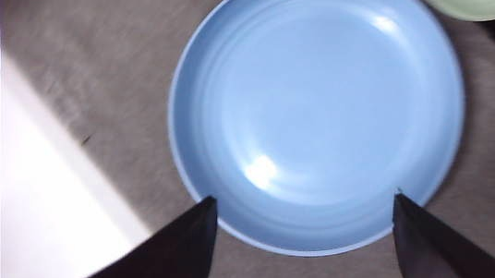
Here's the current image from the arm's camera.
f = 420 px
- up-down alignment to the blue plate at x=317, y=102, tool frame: Down 33 mm.
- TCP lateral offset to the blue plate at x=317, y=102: Right 10 mm.
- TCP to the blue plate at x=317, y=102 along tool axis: 182 mm.
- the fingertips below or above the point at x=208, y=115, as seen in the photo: Below.
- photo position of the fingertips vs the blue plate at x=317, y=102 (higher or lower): Lower.
